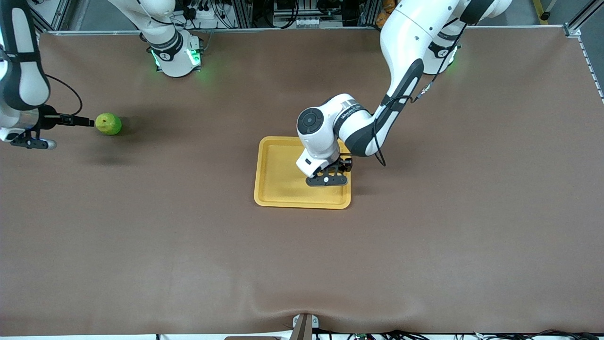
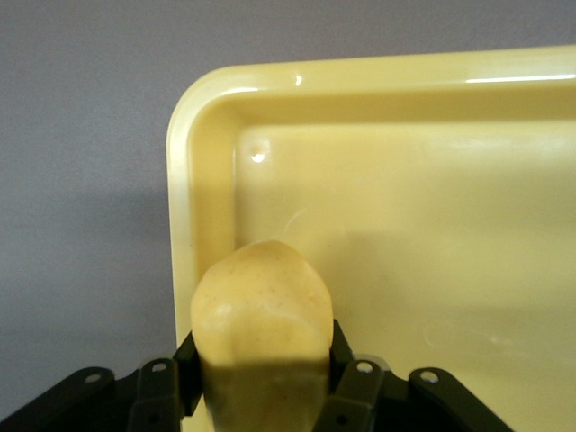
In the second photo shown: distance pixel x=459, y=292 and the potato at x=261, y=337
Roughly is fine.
approx. 12 centimeters

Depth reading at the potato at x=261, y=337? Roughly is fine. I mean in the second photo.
approx. 12 centimeters

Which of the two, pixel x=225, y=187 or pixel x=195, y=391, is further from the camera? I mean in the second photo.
pixel x=225, y=187

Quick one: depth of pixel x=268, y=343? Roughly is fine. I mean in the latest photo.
approx. 12 centimeters

